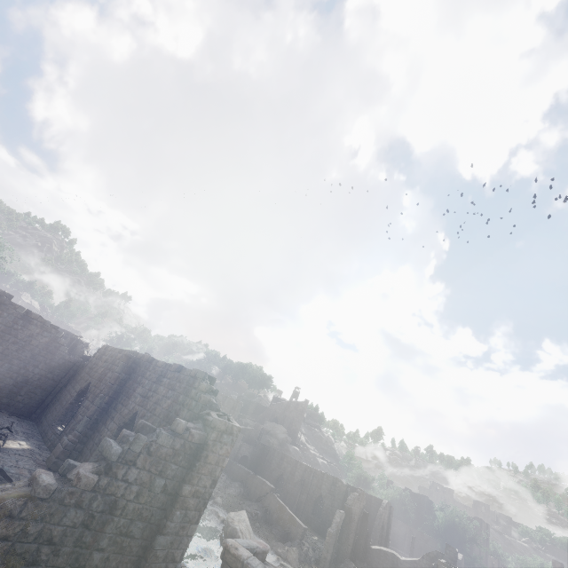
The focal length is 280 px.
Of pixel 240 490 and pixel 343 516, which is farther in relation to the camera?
pixel 240 490

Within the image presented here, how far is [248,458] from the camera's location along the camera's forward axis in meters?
49.3

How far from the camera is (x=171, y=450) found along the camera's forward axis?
9.64m

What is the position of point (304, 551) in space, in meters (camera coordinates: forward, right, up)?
(31.45, 2.31, -29.63)

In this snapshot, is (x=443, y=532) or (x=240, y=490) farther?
(x=443, y=532)

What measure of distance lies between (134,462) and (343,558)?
36.8 metres

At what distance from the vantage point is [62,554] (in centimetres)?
746

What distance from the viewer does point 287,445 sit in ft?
244

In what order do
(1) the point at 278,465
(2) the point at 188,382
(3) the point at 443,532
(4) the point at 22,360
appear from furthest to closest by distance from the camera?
(3) the point at 443,532, (1) the point at 278,465, (4) the point at 22,360, (2) the point at 188,382

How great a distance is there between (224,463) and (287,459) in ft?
147

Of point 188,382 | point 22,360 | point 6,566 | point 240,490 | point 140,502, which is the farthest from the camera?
point 240,490

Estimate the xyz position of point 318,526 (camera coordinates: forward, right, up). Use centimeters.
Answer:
(4103, 494, -3507)

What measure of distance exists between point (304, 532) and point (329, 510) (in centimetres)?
976

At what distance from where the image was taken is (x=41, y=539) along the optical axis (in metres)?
7.17

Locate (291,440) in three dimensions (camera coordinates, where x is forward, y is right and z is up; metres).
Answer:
(78.19, 2.08, -43.13)

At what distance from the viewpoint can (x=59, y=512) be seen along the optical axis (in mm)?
7469

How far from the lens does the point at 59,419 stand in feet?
63.5

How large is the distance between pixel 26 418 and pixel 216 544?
71.6ft

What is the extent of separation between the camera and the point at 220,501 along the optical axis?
3609cm

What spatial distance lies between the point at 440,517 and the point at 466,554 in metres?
6.46

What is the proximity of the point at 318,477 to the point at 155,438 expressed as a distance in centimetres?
4472

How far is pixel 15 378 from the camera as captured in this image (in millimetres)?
21156

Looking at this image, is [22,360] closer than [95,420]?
No
